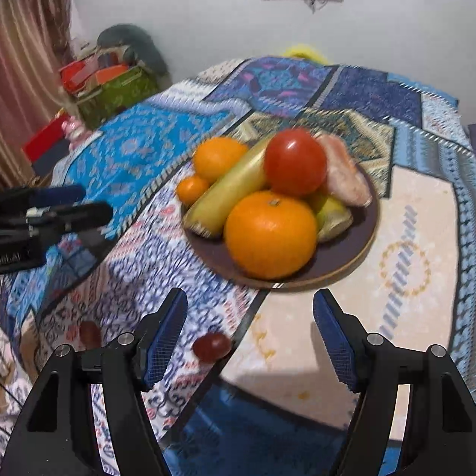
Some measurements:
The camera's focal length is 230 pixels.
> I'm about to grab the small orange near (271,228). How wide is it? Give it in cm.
about 6.5 centimeters
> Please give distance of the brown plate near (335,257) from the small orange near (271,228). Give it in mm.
about 65 millimeters
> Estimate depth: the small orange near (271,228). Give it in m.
about 0.147 meters
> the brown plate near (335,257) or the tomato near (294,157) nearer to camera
the tomato
